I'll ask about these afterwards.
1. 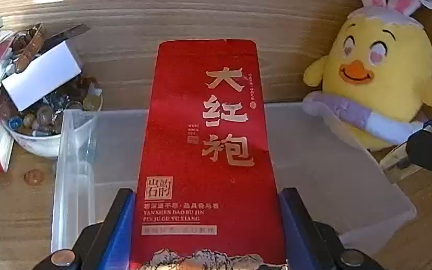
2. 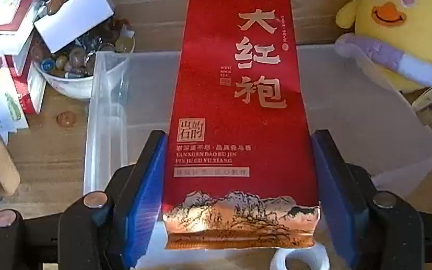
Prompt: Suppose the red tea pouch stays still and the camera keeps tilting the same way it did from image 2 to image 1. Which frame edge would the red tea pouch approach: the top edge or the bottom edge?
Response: the bottom edge

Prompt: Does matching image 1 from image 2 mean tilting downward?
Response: no

